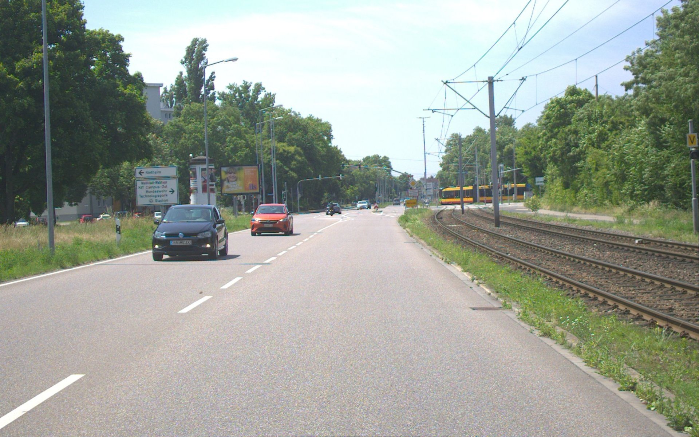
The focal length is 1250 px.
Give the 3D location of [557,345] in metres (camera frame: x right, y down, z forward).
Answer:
(2.21, 1.37, 13.10)

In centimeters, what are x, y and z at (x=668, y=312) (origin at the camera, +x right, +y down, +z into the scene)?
(438, 133, 1698)

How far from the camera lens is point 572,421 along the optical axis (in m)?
8.68

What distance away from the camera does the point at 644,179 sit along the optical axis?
78255mm

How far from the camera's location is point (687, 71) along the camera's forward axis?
187 feet

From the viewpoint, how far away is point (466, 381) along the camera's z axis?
34.8 ft

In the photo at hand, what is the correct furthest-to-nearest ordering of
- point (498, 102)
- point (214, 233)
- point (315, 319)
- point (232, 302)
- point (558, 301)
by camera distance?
point (498, 102)
point (214, 233)
point (232, 302)
point (558, 301)
point (315, 319)

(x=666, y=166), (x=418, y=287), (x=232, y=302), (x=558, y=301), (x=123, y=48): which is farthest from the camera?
(x=123, y=48)

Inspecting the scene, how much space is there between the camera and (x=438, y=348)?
12.9 metres

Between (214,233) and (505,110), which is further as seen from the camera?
(505,110)

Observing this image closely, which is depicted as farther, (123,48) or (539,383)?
(123,48)

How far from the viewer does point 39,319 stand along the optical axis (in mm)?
16333

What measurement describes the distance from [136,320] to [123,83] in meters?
59.7

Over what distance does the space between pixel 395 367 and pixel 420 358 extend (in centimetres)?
76

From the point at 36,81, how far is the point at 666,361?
6109 centimetres

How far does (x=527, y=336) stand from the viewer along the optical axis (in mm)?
14065

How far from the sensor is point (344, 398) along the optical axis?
9.76 m

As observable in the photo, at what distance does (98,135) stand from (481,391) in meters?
63.4

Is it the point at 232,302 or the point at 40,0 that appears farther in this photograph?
the point at 40,0

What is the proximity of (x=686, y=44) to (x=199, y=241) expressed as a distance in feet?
122

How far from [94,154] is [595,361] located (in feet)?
205

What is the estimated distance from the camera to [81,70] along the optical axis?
7174 cm

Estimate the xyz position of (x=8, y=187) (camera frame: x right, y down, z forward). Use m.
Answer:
(-20.13, -1.56, 74.11)
